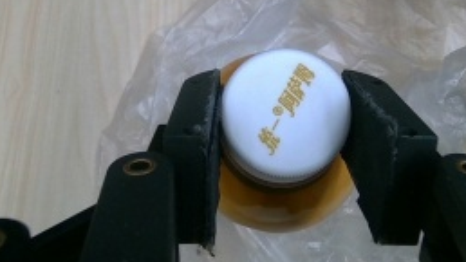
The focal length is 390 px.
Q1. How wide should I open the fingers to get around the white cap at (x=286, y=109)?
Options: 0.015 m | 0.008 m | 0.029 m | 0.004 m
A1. 0.029 m

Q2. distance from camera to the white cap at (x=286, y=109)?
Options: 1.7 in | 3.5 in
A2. 3.5 in

